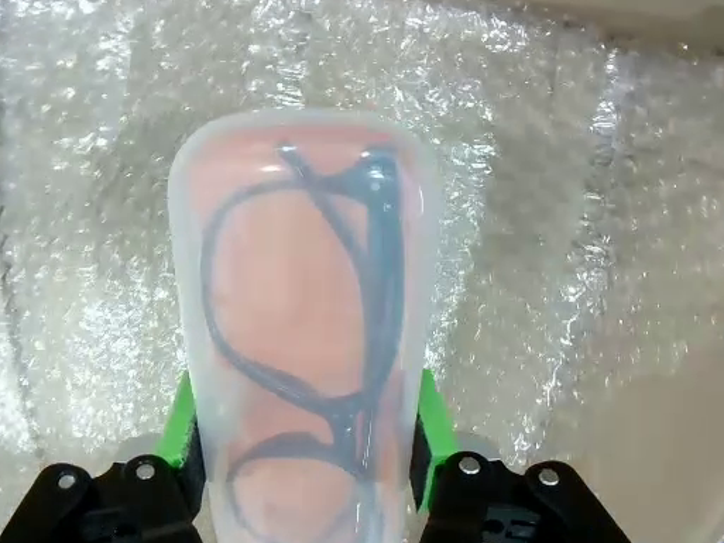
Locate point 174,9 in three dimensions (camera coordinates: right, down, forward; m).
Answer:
(-0.051, -0.072, 0.120)

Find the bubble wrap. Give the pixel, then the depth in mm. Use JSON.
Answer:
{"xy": [62, 200], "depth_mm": 138}

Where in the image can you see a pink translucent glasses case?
(302, 342)

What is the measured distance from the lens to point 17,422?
0.536 ft

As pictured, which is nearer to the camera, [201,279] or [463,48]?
[201,279]

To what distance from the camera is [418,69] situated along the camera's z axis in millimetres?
139

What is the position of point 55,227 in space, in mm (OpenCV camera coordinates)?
(-96, -14, 140)

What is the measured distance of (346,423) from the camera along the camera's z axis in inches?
4.71

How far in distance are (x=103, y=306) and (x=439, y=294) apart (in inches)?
4.39

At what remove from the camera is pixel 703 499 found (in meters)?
0.126

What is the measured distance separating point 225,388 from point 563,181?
12.0 centimetres

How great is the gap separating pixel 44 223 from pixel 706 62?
211mm

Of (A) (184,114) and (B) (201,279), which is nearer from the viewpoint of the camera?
(B) (201,279)

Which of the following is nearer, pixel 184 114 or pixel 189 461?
pixel 189 461

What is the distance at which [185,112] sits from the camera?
134 mm

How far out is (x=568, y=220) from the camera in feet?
0.524

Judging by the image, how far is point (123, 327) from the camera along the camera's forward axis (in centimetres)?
15.7

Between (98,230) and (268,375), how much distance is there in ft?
0.249

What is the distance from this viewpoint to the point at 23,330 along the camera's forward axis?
0.151 metres
